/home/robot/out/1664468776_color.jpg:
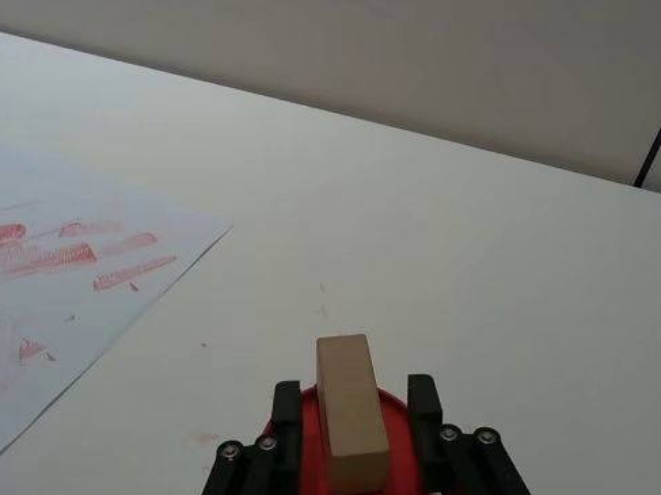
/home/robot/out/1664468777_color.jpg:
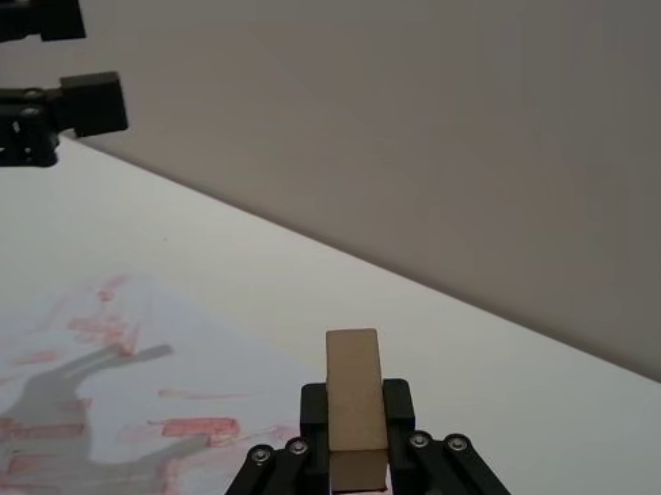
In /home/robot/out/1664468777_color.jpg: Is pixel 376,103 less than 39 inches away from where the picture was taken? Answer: yes
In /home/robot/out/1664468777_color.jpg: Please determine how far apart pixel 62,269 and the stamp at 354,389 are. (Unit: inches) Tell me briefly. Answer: Looks like 13.7 inches.
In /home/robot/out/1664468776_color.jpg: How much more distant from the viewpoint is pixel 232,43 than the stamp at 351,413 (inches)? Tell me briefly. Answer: About 10.6 inches further away.
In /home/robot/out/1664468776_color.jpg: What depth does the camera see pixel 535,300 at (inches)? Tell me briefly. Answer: 10.6 inches.
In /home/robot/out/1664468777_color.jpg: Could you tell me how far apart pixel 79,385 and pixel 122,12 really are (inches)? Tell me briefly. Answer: It's about 16.3 inches.
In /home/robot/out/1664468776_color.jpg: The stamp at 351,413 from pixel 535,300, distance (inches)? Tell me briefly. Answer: roughly 6.0 inches
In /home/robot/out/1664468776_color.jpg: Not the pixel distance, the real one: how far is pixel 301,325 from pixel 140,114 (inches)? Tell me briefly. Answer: approx 9.2 inches
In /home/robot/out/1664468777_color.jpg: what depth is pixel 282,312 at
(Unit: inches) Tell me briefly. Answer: The camera is 15.8 inches from pixel 282,312.
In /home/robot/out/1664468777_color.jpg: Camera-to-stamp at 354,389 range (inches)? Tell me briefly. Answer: Close to 6.3 inches.
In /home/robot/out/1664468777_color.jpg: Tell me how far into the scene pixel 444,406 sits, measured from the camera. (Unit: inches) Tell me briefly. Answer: The depth is 13.0 inches.
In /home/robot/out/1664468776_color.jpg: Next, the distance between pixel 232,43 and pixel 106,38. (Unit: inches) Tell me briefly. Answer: I get 5.1 inches.
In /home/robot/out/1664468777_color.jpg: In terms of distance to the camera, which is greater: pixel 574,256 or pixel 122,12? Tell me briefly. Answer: pixel 122,12
